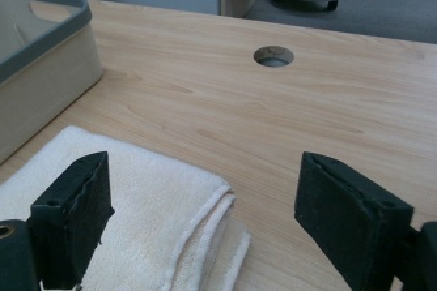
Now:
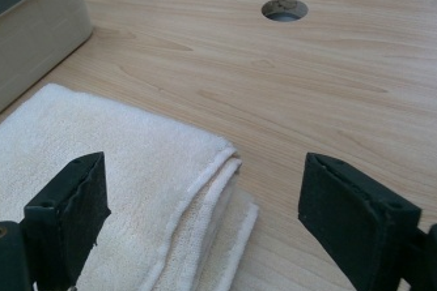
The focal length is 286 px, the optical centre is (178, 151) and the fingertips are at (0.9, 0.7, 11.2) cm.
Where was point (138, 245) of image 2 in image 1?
[148, 269]
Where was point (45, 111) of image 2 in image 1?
[67, 151]
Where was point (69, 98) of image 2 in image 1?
[88, 140]
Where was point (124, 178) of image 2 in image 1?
[136, 210]
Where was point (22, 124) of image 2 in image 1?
[49, 163]
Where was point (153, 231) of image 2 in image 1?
[161, 256]
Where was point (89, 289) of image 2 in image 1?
out of view
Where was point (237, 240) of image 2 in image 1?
[232, 265]
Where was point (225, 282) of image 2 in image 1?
out of view
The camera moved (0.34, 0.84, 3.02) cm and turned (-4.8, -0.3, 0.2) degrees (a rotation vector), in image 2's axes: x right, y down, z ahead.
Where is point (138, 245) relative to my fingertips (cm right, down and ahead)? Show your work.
Same point in image 1: (148, 269)
Lens distortion: small
Without the rotation = (148, 269) rotated by (4.8, 0.3, -0.2) degrees = (151, 242)
Parallax in x = 151 - 138 = 13 px
Pixels from centre = 151 - 178 = -27 px
Depth = (focal length * move right - pixels from centre * move ahead) / parallax = (286 * 0.34 - (-27) * 3.02) / 13 = (97.24 - (-81.54)) / 13 = 178.78 / 13 = 13.8 cm
Right of the camera = (x - centre x) * depth / focal length = (138 - 178) * 13.8 / 286 = -1.9 cm
Down from the camera = (y - centre y) * depth / focal length = (245 - 151) * 13.8 / 286 = 4.5 cm
Offset = (right, down, depth) - fingertips = (-1.9, 4.5, 13.8) - (0.9, 0.7, 11.2) = (-2.8, 3.8, 2.6) cm
Between the fingers? no
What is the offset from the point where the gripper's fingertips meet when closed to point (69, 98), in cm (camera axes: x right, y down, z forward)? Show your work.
Same point in image 1: (88, 140)
Lens distortion: small
Without the rotation = (88, 140) rotated by (4.8, 0.3, -0.2) degrees = (89, 116)
Parallax in x = 89 - 69 = 20 px
Pixels from centre = 89 - 178 = -89 px
Depth = (focal length * move right - pixels from centre * move ahead) / parallax = (286 * 0.34 - (-89) * 3.02) / 20 = (97.24 - (-268.78)) / 20 = 366.02 / 20 = 18.3 cm
Right of the camera = (x - centre x) * depth / focal length = (69 - 178) * 18.3 / 286 = -7.0 cm
Down from the camera = (y - centre y) * depth / focal length = (98 - 151) * 18.3 / 286 = -3.4 cm
Offset = (right, down, depth) - fingertips = (-7.0, -3.4, 18.3) - (0.9, 0.7, 11.2) = (-7.9, -4.1, 7.1) cm
Between the fingers? no
